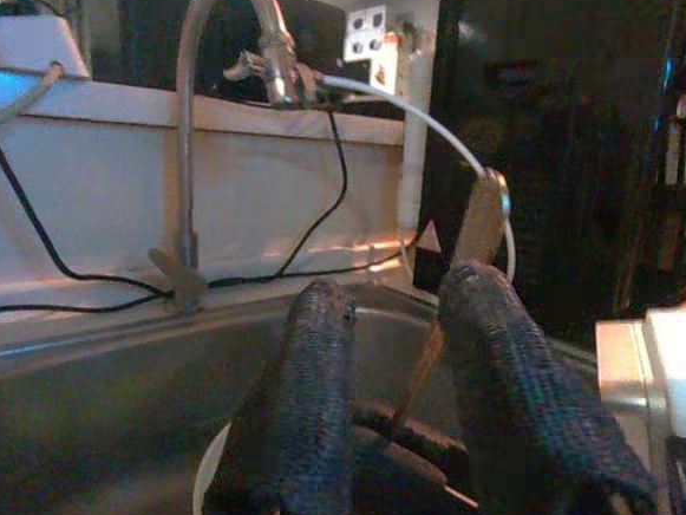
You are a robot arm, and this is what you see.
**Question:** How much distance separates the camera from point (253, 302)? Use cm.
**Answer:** Its depth is about 59.7 cm.

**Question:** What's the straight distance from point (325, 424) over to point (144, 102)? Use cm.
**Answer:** 51.3 cm or so.

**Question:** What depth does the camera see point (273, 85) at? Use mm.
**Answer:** About 371 mm from the camera.

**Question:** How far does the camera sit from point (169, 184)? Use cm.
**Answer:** Estimated at 55.4 cm.

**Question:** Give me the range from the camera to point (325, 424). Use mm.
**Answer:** 62 mm, roughly.

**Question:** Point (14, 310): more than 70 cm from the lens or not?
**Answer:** no

